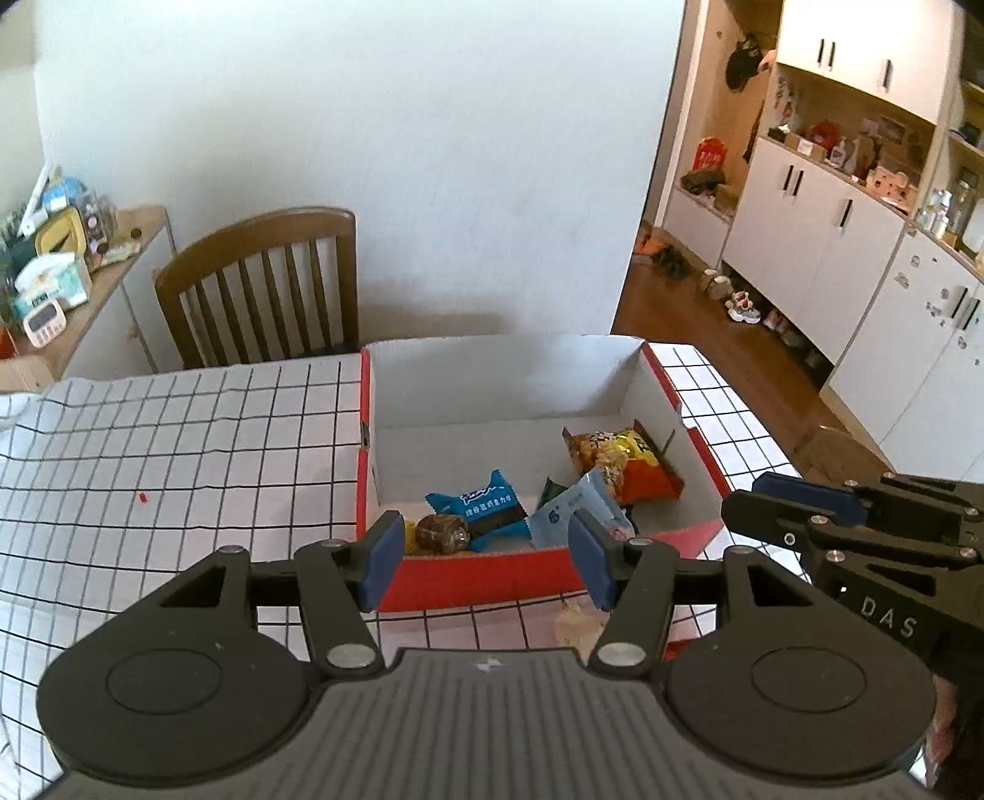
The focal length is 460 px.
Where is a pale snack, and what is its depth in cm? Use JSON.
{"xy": [575, 625], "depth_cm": 30.4}
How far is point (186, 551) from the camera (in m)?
0.346
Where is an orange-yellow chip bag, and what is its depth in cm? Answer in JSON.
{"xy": [622, 458], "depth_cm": 40.6}
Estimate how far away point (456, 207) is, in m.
1.083
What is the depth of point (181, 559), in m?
0.341
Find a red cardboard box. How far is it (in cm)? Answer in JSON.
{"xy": [474, 576], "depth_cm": 29.5}
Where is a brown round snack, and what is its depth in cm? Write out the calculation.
Location: (441, 533)
Edges: (414, 534), (468, 534)
Size in the image = 468 - 414 = 54 px
Physical size: about 4.2 cm
Distance = focal length * physical size / size in the image = 460 * 4.2 / 54 = 35.8 cm
